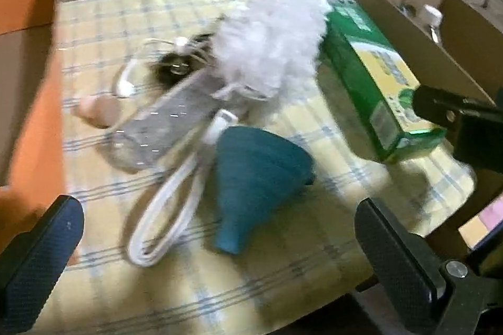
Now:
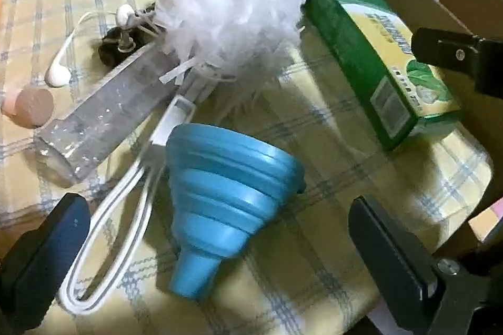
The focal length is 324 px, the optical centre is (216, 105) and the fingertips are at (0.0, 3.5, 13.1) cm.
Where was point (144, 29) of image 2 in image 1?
[195, 56]
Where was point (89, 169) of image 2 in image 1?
[151, 160]
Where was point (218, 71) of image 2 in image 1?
[254, 92]
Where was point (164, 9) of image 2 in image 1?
[218, 45]
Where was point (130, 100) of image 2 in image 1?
[184, 111]
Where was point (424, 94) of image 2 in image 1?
[411, 115]
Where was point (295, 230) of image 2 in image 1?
[306, 211]
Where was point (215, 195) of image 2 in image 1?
[249, 181]
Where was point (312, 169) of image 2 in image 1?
[321, 169]
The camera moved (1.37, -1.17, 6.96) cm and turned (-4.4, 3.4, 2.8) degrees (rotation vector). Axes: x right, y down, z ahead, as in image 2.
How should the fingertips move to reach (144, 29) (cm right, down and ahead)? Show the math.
Match in image 1: (195, 56)
Lens distortion: too large to triangulate
Estimated depth ≈ 23.0 cm
Right of the camera ≈ -5.3 cm
Down from the camera ≈ -5.6 cm
From the fingertips = (right, down, depth) - fingertips = (-5.3, -5.6, 23.0) - (0.0, 3.5, 13.1) = (-5.3, -9.1, 9.9) cm
Would closing now pinch that exact spot? no
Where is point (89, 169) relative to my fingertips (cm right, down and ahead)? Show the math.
Match in image 1: (151, 160)
Lens distortion: too large to triangulate
Estimated depth ≈ 17.7 cm
Right of the camera ≈ -7.5 cm
Down from the camera ≈ 3.7 cm
From the fingertips = (right, down, depth) - fingertips = (-7.5, 3.7, 17.7) - (0.0, 3.5, 13.1) = (-7.5, 0.2, 4.6) cm
Would closing now pinch that exact spot? no
